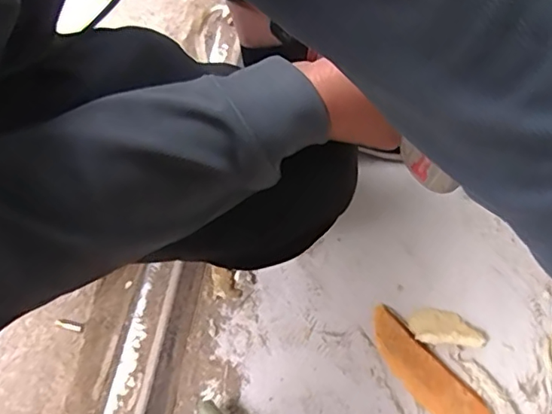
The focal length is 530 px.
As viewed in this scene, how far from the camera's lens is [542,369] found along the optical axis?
513 mm

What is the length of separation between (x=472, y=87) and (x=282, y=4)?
7.5 centimetres

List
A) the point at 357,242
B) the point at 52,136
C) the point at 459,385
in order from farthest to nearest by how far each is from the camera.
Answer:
the point at 357,242
the point at 459,385
the point at 52,136

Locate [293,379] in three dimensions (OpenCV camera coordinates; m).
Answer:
(0.022, 0.175, 0.568)

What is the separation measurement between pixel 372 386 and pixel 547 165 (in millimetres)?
412

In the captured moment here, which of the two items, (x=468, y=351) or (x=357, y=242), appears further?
(x=357, y=242)

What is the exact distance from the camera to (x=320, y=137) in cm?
37.5

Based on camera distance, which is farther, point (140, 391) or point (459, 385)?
point (140, 391)

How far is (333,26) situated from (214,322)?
46.7 centimetres

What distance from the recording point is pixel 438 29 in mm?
166

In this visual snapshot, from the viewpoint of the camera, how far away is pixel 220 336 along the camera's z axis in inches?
23.57

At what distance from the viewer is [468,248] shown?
1.837 feet

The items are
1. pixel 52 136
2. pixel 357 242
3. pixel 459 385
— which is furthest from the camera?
pixel 357 242

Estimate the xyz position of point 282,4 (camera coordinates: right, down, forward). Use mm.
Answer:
(3, -74, 189)

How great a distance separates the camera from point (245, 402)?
57.1cm

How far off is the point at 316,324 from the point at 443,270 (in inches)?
5.80

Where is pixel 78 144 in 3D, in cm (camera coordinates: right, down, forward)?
(-11.5, -3.9, 33.5)

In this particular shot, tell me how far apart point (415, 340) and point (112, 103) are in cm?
36.5

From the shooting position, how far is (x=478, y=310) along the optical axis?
543 millimetres

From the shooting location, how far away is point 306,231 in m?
0.487

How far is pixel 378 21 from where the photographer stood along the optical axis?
173mm

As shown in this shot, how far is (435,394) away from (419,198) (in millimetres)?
204
